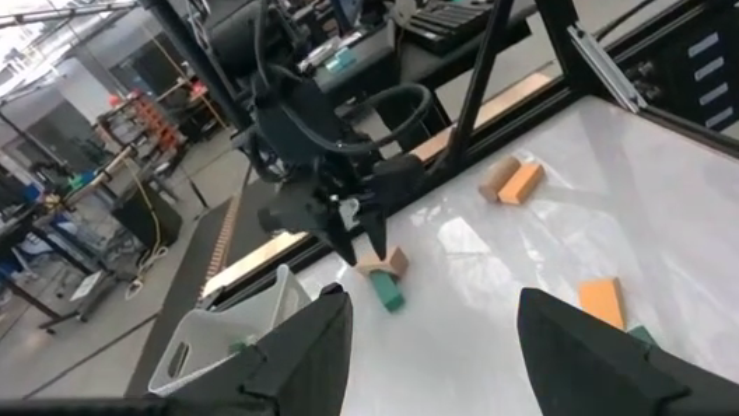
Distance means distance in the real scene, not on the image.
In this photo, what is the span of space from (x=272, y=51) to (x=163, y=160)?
17.974ft

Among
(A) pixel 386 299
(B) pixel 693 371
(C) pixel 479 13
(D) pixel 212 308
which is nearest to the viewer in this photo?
(B) pixel 693 371

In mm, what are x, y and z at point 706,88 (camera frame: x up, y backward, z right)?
(179, -654, 506)

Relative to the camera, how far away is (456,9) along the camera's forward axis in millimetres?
1092

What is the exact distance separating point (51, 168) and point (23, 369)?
71.11 inches

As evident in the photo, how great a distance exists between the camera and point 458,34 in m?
0.951

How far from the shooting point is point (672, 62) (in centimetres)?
63.7

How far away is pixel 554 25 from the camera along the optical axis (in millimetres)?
606

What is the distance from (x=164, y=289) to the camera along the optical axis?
3519 millimetres

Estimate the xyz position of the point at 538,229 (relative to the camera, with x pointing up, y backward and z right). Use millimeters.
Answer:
(-24, -497, 189)

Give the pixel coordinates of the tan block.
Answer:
(392,262)

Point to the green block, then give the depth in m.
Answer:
(391, 296), 0.530 m

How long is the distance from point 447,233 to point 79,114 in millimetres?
5532

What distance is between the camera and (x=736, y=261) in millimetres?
339

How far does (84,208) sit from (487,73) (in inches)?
190.81

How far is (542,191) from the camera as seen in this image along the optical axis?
21.32 inches

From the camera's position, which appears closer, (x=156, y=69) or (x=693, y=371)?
(x=693, y=371)

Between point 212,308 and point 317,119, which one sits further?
point 212,308

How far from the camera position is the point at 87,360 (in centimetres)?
327.8
